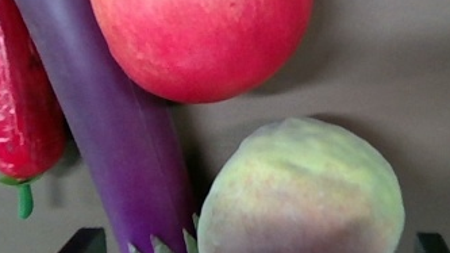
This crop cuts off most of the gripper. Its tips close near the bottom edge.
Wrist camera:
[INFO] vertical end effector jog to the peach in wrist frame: 0.2 in up
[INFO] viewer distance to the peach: 6.5 in
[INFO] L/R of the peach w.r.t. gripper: right
